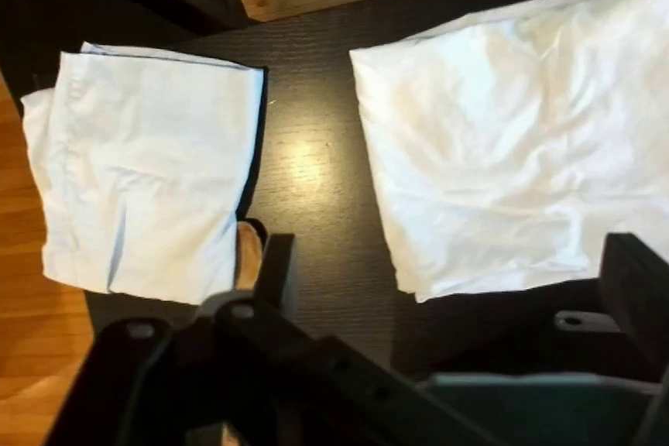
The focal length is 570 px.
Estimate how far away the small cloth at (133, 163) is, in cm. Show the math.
Real span ≈ 28.2 cm
Endpoints: (117, 292), (149, 48)
Apparent span = sqrt((149 - 117)^2 + (292 - 48)^2) = 246 px
Depth = focal length * real span / apparent span = 570 * 28.2 / 246 = 65.3 cm
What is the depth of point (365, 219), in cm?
58.8
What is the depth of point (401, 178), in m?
0.55
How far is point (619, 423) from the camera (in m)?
0.09
